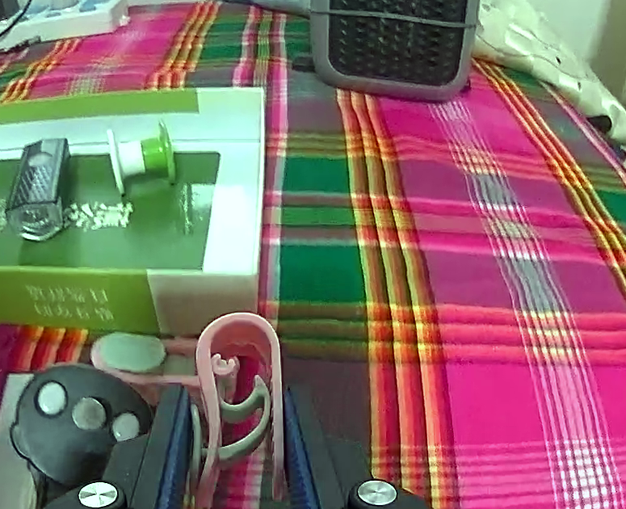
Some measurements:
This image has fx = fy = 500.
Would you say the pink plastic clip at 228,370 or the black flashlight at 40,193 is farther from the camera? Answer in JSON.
{"answer": "black flashlight"}
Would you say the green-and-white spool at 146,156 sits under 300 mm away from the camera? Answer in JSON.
{"answer": true}
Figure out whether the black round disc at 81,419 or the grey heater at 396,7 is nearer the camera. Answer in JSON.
{"answer": "black round disc"}
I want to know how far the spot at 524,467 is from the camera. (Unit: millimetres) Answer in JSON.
{"answer_mm": 156}
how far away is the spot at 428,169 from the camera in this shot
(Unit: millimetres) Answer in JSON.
{"answer_mm": 281}
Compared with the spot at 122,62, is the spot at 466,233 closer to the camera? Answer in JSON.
{"answer": true}
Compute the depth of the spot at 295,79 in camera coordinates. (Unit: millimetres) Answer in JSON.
{"answer_mm": 354}
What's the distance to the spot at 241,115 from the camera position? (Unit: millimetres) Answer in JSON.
{"answer_mm": 276}
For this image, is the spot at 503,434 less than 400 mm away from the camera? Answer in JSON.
{"answer": true}
